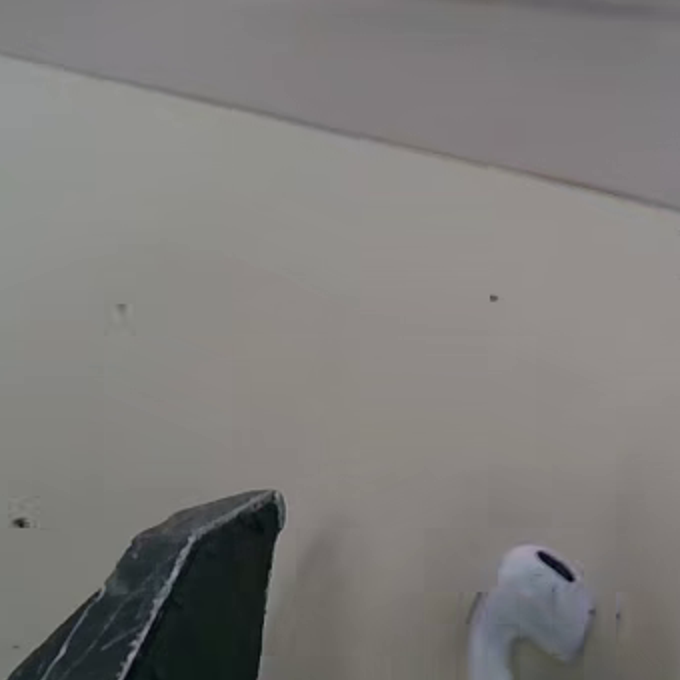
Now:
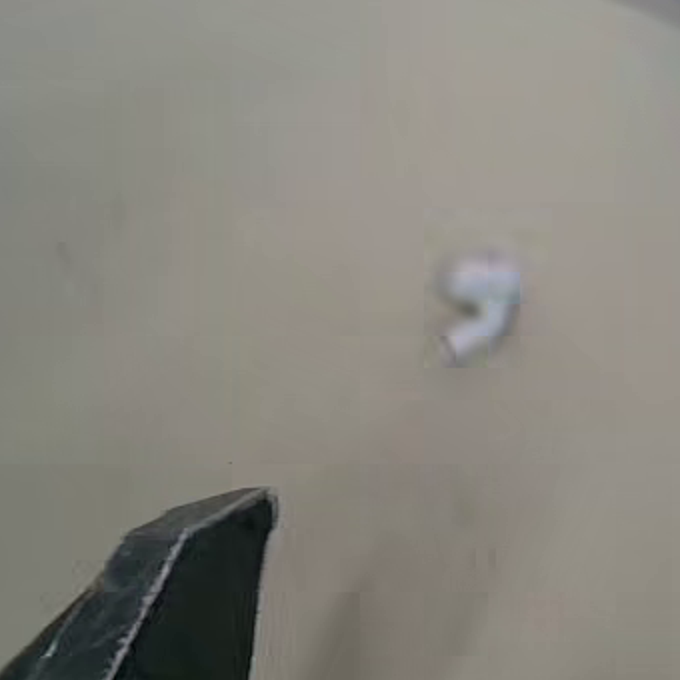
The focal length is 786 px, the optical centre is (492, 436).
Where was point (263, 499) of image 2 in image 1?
on the gripper
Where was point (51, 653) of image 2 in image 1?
on the gripper
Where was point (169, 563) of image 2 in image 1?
on the gripper
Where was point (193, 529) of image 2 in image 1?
on the gripper
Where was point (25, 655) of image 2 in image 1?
on the gripper
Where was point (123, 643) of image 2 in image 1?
on the gripper
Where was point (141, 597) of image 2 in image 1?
on the gripper
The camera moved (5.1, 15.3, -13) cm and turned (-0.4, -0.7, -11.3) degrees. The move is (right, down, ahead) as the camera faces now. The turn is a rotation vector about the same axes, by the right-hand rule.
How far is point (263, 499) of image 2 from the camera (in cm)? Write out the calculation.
In image 1: it moves with the camera, so can't triangulate
Estimated depth ≈ 9.6 cm
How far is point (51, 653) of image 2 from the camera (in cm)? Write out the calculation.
In image 1: it moves with the camera, so can't triangulate
Estimated depth ≈ 6.2 cm
